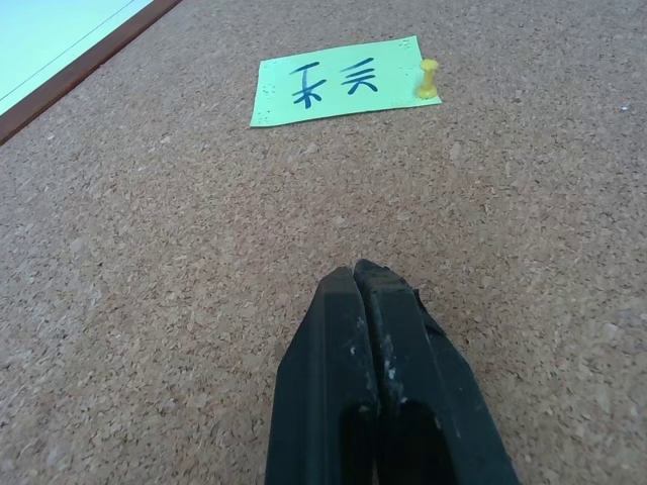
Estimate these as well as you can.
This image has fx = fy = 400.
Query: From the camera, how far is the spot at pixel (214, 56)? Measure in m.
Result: About 0.195 metres.
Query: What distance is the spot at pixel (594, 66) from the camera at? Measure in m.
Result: Maybe 0.147 metres.
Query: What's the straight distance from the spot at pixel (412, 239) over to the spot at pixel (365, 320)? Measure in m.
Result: Close to 0.046 metres.
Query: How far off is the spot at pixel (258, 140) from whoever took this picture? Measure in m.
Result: The camera is 0.149 metres from the spot at pixel (258, 140).
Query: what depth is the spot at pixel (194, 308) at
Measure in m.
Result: It's roughly 0.110 metres from the lens.
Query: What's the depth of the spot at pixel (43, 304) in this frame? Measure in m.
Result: 0.118 metres from the camera.
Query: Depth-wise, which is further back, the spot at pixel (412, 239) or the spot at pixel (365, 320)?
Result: The spot at pixel (412, 239) sits farther back.
